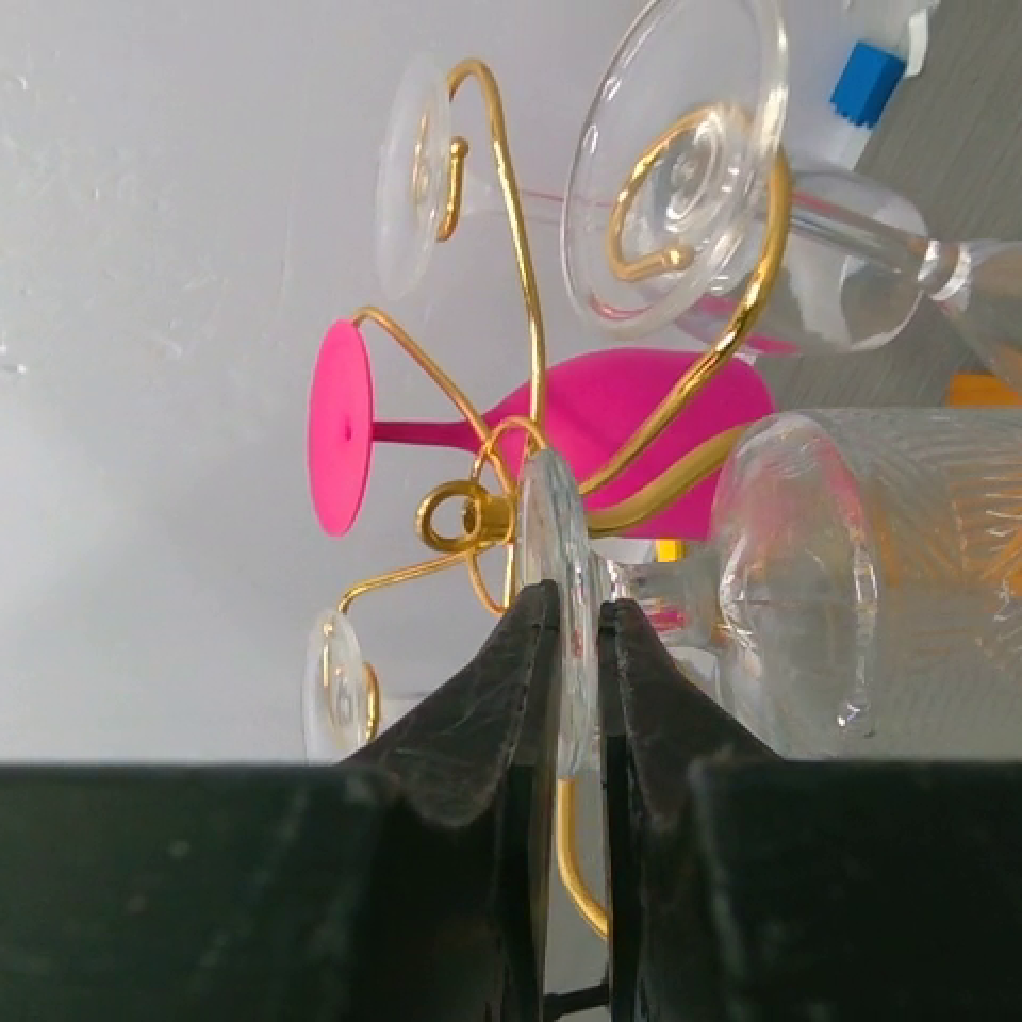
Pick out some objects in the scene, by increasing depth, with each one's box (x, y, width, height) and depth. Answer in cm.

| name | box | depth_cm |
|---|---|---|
| pink wine glass | [307, 319, 468, 222] | 34.8 |
| blue plastic block | [830, 43, 77, 85] | 56.2 |

